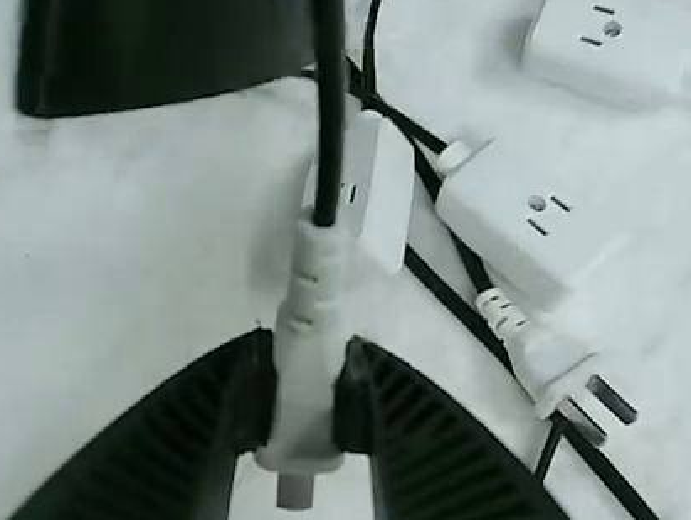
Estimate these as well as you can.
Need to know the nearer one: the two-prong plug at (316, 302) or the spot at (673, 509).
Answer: the two-prong plug at (316, 302)
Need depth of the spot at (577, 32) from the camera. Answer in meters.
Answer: about 0.253 m
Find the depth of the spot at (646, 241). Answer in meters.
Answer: about 0.242 m
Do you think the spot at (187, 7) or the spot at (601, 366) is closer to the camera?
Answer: the spot at (187, 7)
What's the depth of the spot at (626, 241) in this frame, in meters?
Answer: about 0.240 m
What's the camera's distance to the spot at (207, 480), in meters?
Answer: about 0.099 m
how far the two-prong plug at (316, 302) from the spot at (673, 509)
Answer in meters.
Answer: about 0.142 m
